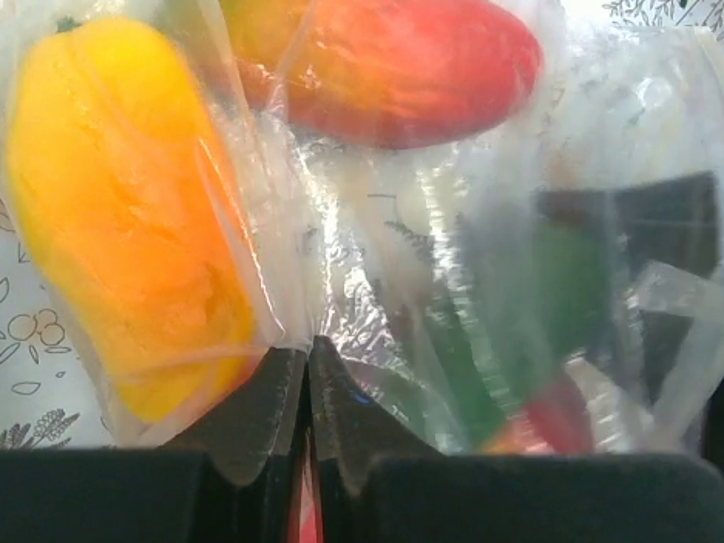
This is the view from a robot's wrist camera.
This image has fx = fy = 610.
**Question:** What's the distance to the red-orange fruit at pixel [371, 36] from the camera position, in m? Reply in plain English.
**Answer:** In this image, the depth of the red-orange fruit at pixel [371, 36] is roughly 0.177 m.

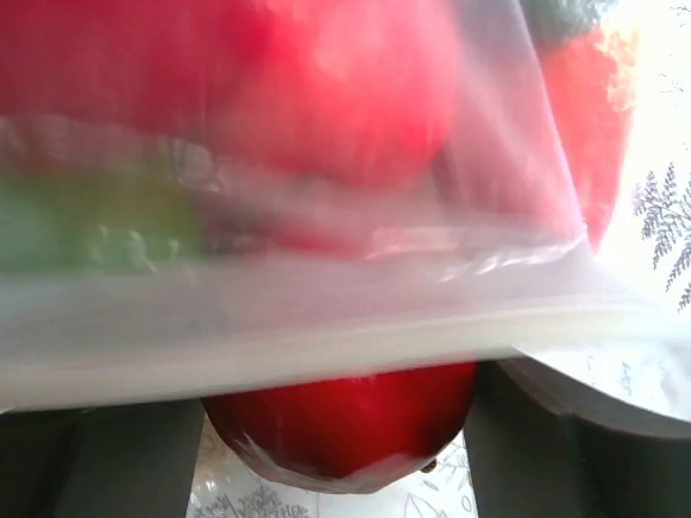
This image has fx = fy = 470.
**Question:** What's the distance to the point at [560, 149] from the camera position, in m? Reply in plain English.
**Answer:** In this image, the depth of the point at [560, 149] is roughly 0.193 m.

